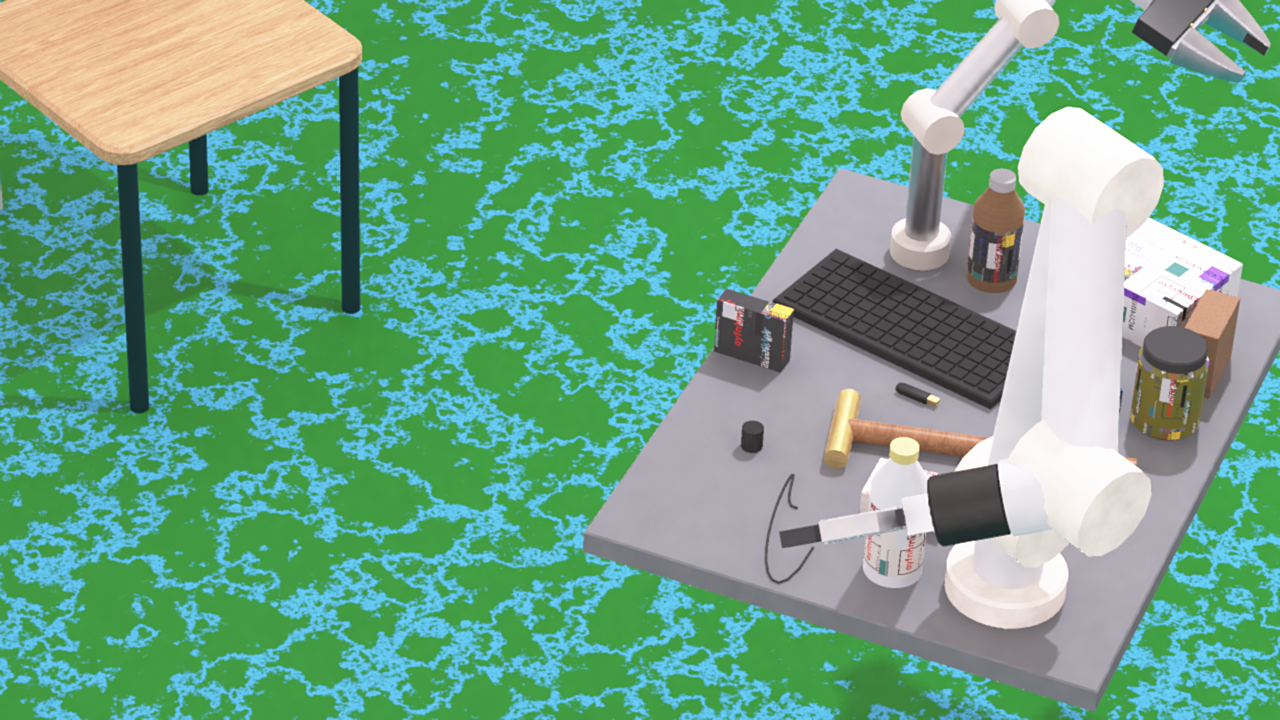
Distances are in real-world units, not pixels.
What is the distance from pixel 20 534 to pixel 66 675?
0.976 feet

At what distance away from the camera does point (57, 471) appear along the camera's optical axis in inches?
219.16

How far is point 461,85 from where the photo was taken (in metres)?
6.362

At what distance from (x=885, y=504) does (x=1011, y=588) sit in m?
0.161

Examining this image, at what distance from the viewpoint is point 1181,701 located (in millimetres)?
5277

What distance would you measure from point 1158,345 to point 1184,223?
5.793ft

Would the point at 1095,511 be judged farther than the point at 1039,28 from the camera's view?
No

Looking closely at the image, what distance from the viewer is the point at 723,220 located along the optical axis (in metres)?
6.098

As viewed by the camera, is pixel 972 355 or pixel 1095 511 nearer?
pixel 1095 511

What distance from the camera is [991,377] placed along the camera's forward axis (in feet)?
14.754

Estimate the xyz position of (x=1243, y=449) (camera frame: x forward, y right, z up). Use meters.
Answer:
(5.703, 0.865, -0.128)

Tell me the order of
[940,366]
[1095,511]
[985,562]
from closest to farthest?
[1095,511] < [985,562] < [940,366]

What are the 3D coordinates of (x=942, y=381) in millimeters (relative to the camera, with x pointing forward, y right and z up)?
(4500, 342, -24)

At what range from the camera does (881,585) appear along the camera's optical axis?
423.3 cm

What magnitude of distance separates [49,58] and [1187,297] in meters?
1.804

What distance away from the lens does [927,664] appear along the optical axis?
531.6 cm

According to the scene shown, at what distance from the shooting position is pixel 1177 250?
15.137 ft
